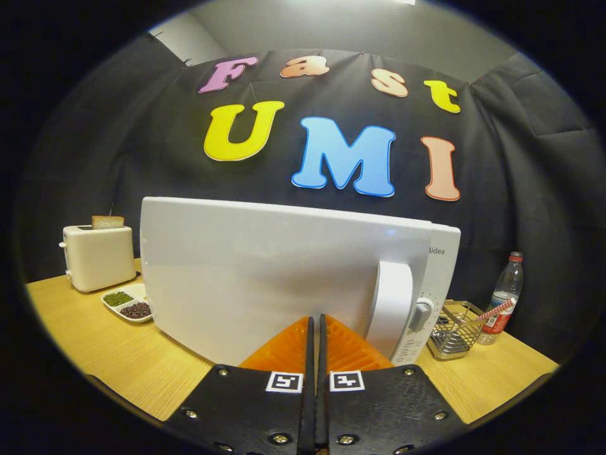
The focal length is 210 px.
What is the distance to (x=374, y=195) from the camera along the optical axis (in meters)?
0.624

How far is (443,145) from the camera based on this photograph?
62.8 cm

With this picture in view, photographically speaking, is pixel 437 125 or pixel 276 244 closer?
pixel 276 244

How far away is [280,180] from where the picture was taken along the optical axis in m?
0.644

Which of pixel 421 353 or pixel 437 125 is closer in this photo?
pixel 421 353

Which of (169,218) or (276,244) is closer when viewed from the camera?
(276,244)

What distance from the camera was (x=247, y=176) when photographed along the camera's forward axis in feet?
2.140

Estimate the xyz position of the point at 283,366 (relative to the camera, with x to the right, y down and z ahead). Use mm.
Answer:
(-10, 72, 73)

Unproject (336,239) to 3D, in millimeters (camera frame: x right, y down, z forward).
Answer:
(23, 9, 145)

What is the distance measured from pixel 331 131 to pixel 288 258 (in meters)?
0.650

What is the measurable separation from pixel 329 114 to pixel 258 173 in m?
0.364

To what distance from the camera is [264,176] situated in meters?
0.648

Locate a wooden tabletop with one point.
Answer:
(117,359)

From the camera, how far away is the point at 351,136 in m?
0.643

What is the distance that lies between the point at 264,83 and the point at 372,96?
1.529ft

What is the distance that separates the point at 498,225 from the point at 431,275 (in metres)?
0.748

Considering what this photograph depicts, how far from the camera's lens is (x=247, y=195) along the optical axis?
64.9cm

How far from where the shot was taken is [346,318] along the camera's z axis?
141 mm
